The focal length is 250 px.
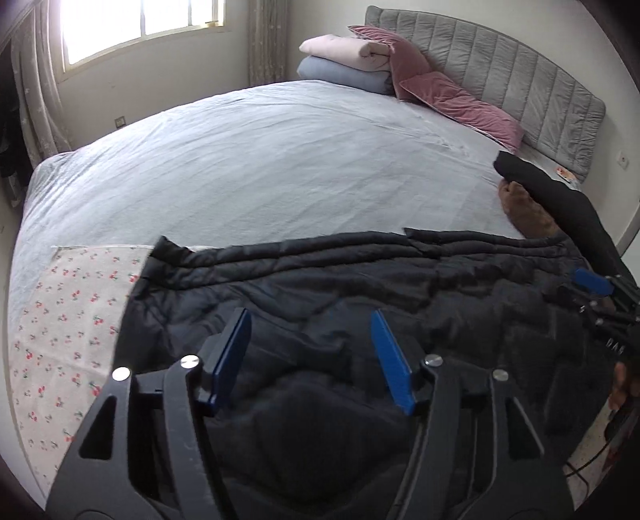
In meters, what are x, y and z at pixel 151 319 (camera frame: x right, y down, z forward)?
(-0.127, 0.049, 0.163)

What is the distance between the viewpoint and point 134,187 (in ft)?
1.210

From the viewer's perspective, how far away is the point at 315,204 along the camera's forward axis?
343 mm

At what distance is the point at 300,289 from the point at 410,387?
145mm

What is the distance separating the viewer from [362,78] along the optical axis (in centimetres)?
103.2

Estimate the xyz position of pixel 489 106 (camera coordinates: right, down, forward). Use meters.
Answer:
(0.921, -0.777, 0.832)

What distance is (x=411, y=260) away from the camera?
239 millimetres

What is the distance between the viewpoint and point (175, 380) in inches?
2.45

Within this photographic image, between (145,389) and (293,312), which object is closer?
(145,389)

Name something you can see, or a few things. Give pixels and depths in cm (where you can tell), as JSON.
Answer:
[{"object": "cherry-print cloth", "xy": [67, 312]}, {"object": "bed", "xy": [260, 159], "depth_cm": 42.4}, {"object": "dark quilted jacket", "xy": [360, 288], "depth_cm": 20.6}, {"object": "folded pink blanket", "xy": [343, 50]}, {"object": "grey headboard", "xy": [520, 76]}]

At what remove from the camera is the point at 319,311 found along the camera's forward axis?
190 millimetres

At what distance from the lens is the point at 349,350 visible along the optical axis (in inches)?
6.38

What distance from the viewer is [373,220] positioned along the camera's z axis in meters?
0.326

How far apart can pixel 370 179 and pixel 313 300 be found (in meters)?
0.279

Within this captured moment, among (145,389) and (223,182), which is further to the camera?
(223,182)

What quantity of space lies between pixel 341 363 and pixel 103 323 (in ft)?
0.833

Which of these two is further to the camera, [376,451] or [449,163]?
[449,163]

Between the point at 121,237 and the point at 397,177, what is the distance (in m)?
0.471
